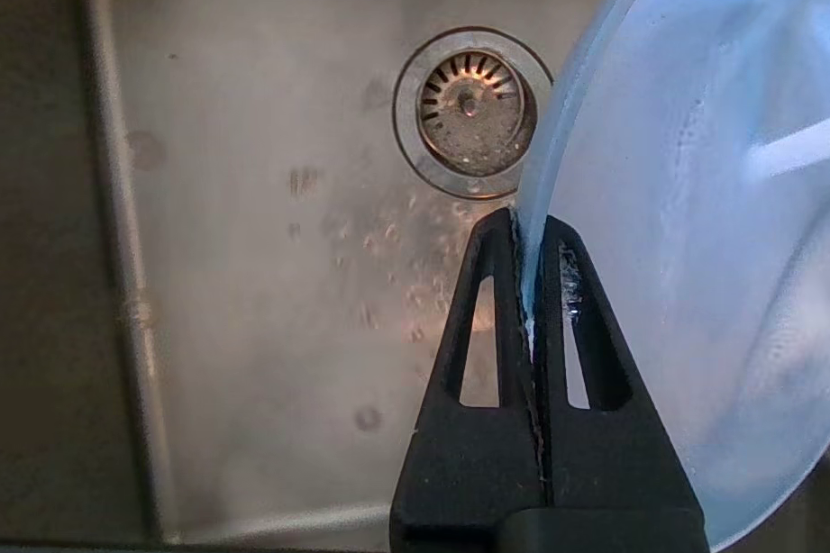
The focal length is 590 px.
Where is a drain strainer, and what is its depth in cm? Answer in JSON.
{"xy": [472, 88], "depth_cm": 39.6}
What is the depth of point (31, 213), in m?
0.279
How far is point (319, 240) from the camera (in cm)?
38.6
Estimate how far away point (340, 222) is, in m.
0.388
